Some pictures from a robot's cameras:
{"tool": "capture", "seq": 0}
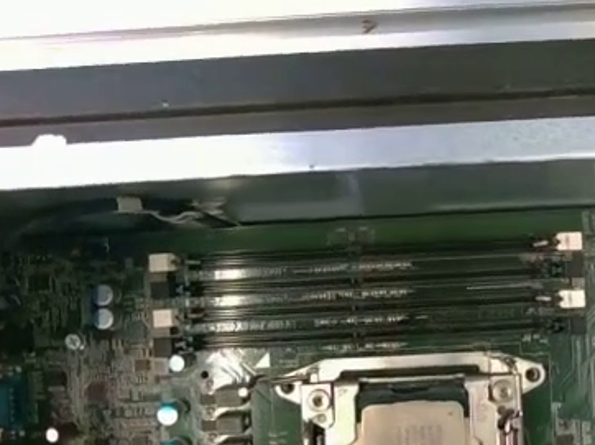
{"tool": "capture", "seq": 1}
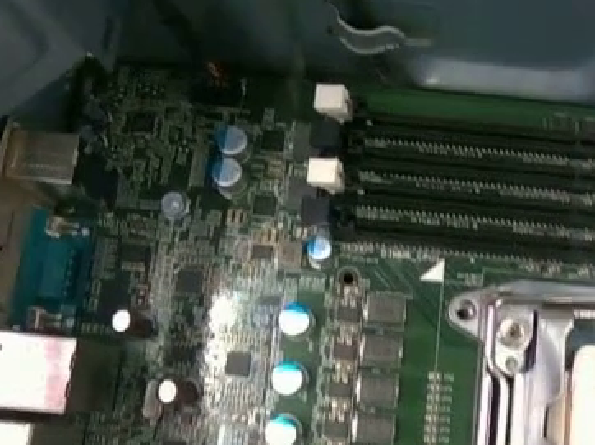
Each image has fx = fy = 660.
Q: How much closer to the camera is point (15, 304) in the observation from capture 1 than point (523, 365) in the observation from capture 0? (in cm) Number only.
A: 6.5
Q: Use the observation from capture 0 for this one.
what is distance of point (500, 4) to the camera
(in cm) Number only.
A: 27.8
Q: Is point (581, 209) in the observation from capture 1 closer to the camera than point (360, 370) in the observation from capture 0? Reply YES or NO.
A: YES
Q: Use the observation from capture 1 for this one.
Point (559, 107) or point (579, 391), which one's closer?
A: point (579, 391)
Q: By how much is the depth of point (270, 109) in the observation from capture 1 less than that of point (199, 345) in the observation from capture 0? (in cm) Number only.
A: 6.1
